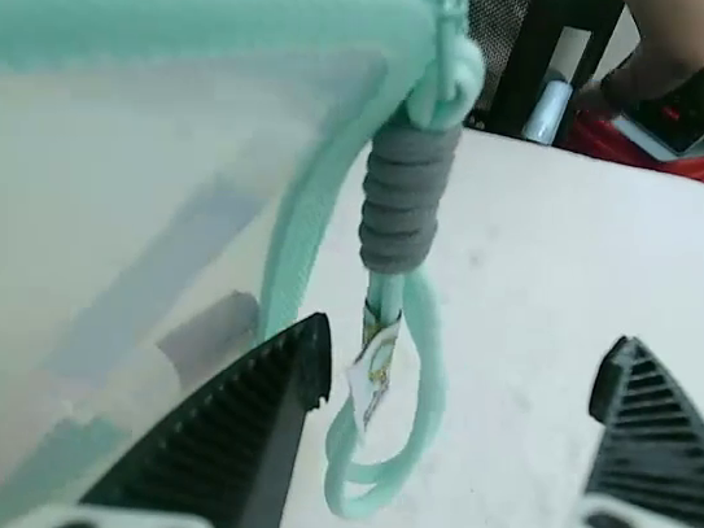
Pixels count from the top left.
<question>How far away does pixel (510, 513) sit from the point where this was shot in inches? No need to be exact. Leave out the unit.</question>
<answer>10</answer>
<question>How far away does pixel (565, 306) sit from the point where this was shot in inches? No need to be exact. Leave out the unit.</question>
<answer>13</answer>
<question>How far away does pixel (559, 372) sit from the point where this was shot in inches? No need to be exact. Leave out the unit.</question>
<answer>12</answer>
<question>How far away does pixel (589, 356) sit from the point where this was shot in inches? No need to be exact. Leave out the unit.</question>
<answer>12</answer>
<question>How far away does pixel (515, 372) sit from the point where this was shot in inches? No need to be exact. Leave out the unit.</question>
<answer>12</answer>
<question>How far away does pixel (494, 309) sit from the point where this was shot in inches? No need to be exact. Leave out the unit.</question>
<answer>13</answer>
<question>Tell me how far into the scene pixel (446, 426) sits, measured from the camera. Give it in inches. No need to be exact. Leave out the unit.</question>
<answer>11</answer>
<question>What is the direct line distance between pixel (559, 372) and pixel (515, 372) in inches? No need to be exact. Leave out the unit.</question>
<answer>1</answer>
